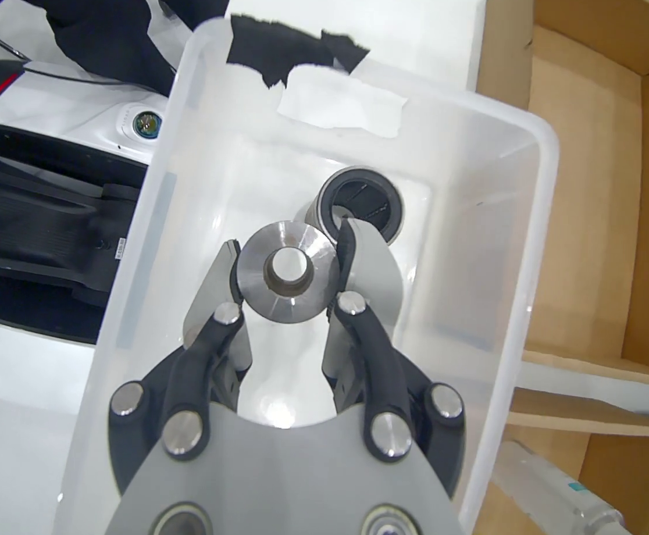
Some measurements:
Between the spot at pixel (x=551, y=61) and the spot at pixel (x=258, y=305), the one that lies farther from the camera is the spot at pixel (x=551, y=61).
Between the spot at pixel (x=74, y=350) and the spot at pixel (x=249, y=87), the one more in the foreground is the spot at pixel (x=249, y=87).
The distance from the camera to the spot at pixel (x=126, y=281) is 11.5cm.
